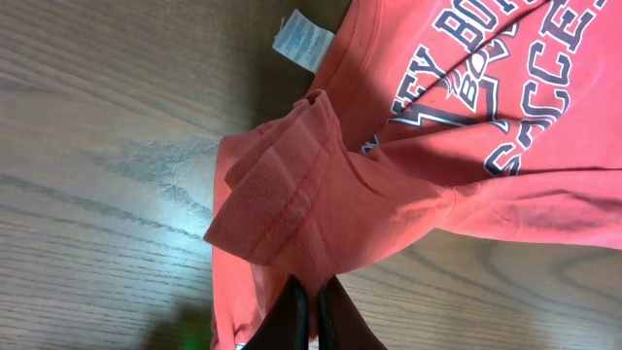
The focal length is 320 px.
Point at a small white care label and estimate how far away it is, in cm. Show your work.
Location: (303, 40)
Opposite edges: (283, 27), (324, 55)
Size in pixels = √((324 - 283)² + (55 - 27)²) = 50 px
True size ≈ 3.6 cm
Depth = focal length × true size / size in pixels = 320 × 3.6 / 50 = 23.0 cm
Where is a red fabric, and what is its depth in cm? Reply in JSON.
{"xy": [487, 160], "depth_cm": 27.3}
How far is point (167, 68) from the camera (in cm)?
22.1
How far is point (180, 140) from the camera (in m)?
0.230
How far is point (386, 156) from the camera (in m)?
0.249
